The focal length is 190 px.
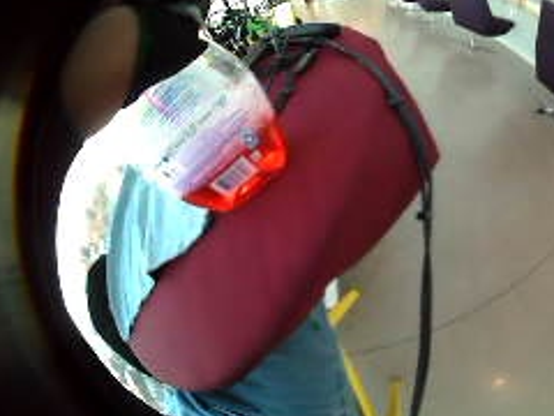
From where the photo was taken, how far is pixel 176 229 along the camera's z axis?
0.203 m

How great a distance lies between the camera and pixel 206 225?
17.7 cm

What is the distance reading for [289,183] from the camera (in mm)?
150

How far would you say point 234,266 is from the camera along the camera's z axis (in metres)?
0.147

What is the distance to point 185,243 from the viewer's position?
18.6cm

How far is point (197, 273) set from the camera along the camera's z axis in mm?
168

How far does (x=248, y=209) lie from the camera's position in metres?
0.157

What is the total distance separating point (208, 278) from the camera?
0.518 ft

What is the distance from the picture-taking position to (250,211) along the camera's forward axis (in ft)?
0.509
